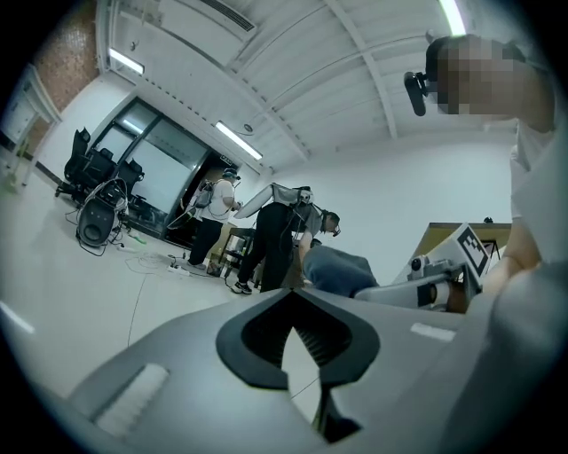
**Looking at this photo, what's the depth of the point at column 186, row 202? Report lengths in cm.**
261.5 cm

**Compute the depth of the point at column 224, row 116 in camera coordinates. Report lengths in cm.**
230.0 cm

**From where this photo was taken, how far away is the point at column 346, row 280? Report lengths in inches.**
4.8 in

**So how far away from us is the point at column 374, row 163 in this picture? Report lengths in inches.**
68.4 in

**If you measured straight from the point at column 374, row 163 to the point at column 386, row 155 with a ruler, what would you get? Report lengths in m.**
0.239 m

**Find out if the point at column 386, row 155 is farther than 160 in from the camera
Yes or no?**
no

